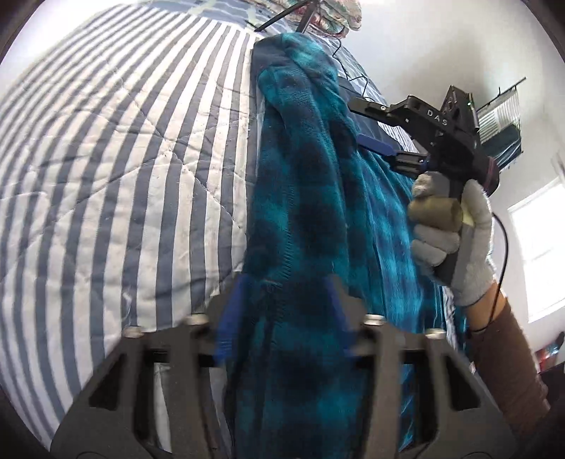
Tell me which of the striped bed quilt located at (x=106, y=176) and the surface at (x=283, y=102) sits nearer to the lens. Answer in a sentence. I'd say the striped bed quilt located at (x=106, y=176).
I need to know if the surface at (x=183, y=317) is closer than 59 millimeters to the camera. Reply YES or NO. NO.
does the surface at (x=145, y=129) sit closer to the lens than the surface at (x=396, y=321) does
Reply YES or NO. YES.
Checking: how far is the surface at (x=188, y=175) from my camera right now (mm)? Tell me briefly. 147 millimeters.
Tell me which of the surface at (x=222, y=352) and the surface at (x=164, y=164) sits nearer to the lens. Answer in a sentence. The surface at (x=222, y=352) is closer.
